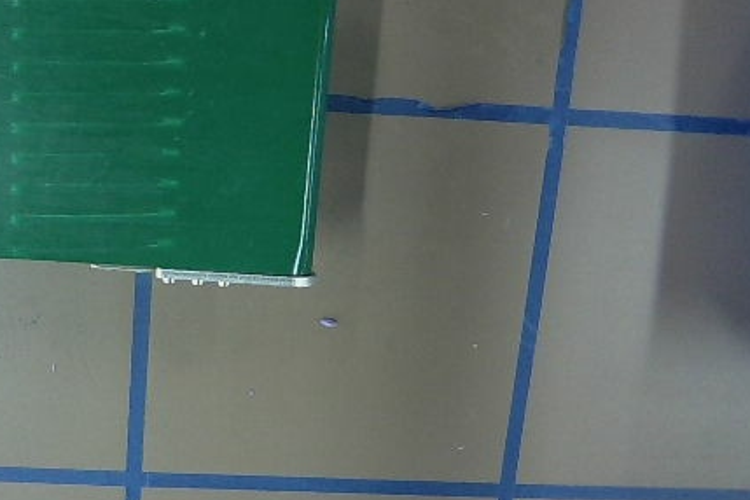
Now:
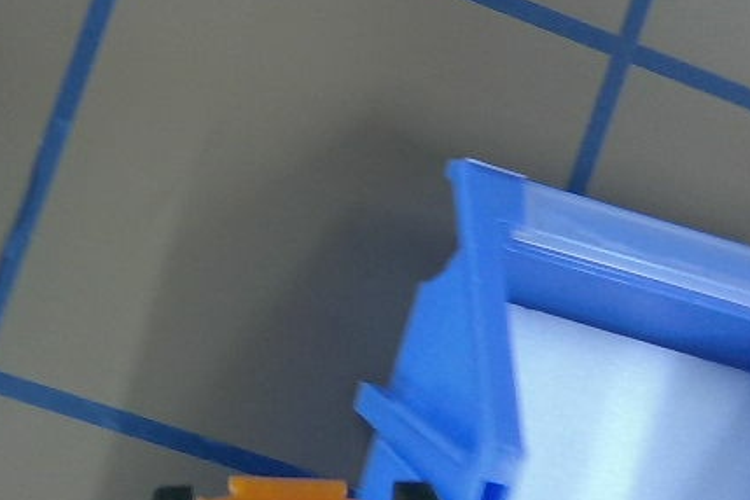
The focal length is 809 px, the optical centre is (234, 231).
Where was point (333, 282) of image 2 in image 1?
out of view
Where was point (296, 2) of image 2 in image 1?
out of view
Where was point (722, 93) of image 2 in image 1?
out of view
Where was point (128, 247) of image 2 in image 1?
out of view
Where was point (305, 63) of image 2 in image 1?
out of view
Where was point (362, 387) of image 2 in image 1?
out of view
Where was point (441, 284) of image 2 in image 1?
out of view
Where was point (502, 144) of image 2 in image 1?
out of view
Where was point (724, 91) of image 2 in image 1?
out of view
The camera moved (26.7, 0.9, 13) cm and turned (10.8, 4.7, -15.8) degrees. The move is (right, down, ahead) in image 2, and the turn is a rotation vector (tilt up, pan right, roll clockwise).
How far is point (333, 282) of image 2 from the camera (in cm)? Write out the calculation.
Same point in image 1: out of view, so can't triangulate
Estimated depth ≈ 37.2 cm
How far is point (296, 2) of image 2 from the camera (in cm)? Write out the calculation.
Same point in image 1: out of view, so can't triangulate
Estimated depth ≈ 36.8 cm
